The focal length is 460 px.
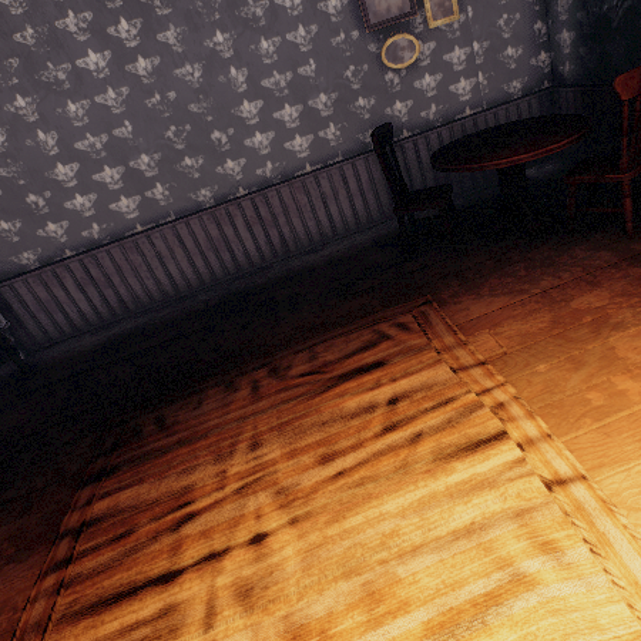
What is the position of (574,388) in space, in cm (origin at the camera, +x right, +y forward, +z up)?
(135, 232, -35)

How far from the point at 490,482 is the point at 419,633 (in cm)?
66

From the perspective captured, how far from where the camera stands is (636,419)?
2.03 metres

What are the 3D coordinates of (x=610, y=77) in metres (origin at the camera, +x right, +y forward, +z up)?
(2.92, 4.17, 2.45)

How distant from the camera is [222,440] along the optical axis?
294 cm

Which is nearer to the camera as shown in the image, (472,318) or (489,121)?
(472,318)

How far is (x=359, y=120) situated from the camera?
4997mm

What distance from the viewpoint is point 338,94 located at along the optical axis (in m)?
4.85

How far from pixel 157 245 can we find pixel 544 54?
16.4ft

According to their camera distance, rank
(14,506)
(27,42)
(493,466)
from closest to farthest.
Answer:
(493,466) → (14,506) → (27,42)

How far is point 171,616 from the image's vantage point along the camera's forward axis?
208cm

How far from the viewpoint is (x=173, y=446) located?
3.08 meters

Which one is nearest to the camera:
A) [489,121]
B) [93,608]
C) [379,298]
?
[93,608]

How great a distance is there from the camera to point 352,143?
510 centimetres

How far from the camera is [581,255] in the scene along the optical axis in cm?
335

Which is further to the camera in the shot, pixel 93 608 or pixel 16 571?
pixel 16 571

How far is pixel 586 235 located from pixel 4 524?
4.60 meters

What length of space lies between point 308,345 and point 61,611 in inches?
79.3

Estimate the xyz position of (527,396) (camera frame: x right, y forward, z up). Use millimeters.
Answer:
(1124, 2388, -405)

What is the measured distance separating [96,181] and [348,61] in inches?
117

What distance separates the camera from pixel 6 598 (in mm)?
2568

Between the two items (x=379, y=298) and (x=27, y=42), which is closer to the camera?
(x=379, y=298)

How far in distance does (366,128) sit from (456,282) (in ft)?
7.90
